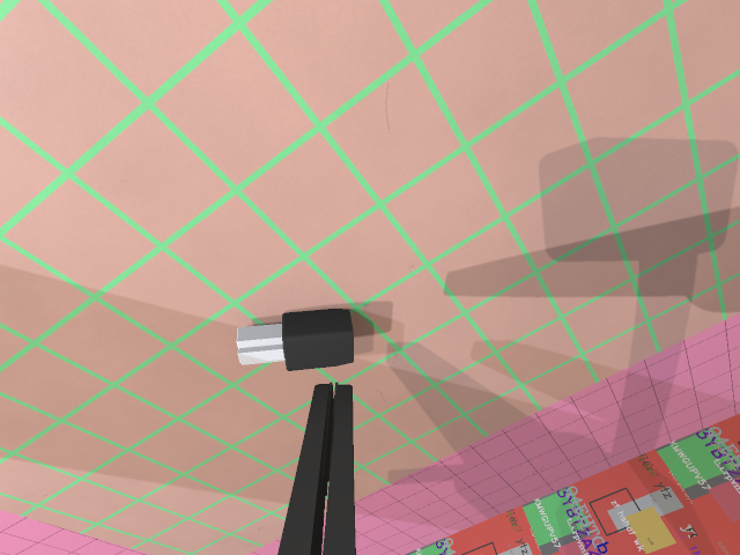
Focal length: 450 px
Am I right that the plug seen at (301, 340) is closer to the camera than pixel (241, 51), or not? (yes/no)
No.
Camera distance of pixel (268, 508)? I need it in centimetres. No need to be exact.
24
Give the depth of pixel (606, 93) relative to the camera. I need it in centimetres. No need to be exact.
13
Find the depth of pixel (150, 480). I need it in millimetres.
206
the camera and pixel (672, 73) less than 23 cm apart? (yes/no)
Yes.
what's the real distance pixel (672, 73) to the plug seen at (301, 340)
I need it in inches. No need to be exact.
5
